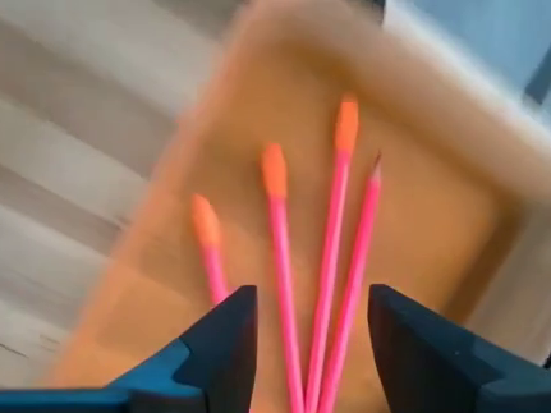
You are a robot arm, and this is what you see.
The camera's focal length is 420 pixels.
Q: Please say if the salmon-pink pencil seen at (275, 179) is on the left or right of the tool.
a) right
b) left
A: b
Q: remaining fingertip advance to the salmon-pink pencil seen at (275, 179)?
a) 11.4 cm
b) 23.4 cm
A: a
